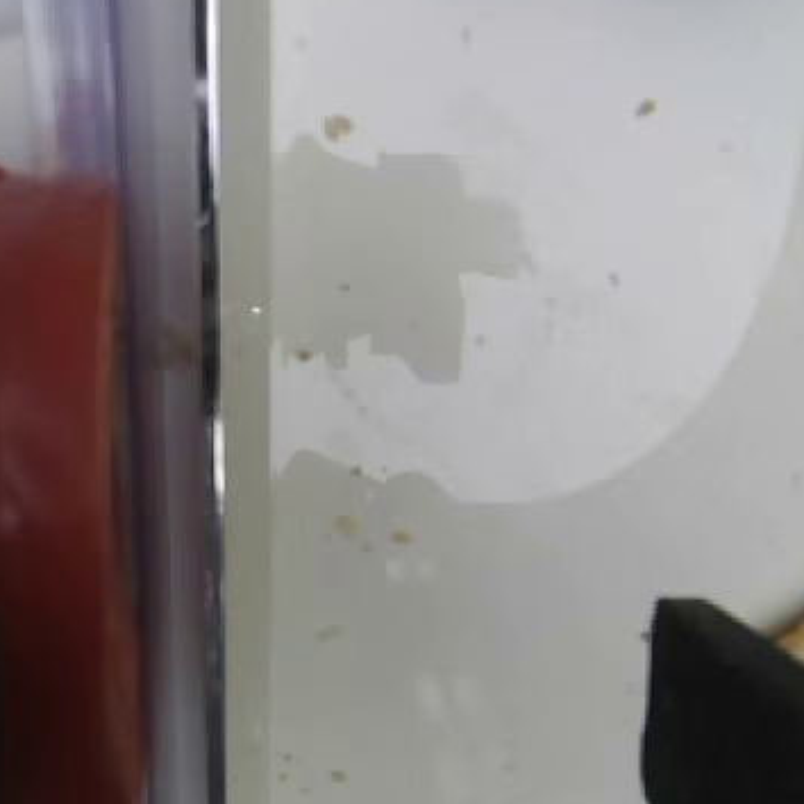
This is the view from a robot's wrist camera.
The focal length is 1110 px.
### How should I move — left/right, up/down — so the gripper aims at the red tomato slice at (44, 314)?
The gripper is lined up with the red tomato slice at (44, 314) once it moves 2.7 cm left and 4.2 cm up.

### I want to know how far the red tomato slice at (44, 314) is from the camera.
Judging by eye, the red tomato slice at (44, 314) is 10.6 cm from the camera.

